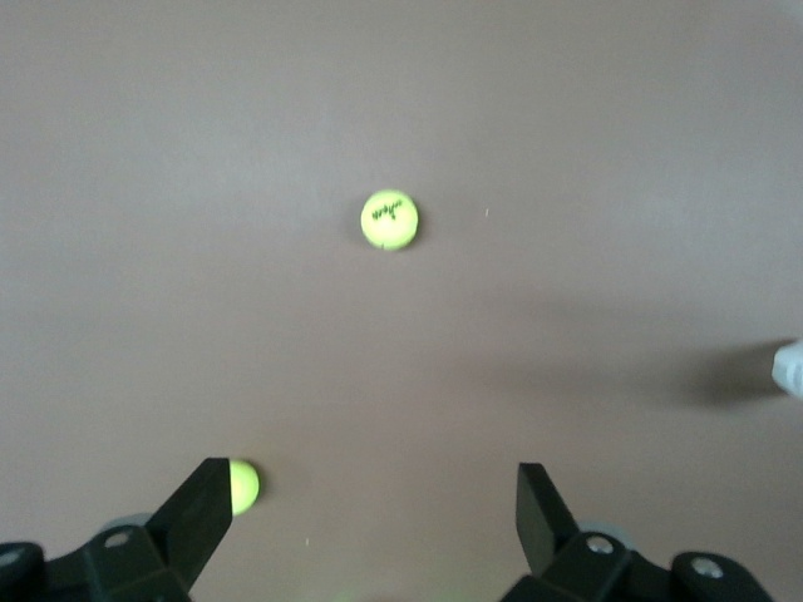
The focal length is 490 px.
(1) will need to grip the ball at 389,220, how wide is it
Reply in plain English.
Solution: Something like 6.7 cm.
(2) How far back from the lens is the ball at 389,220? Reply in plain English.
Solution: It's 57.0 cm away.
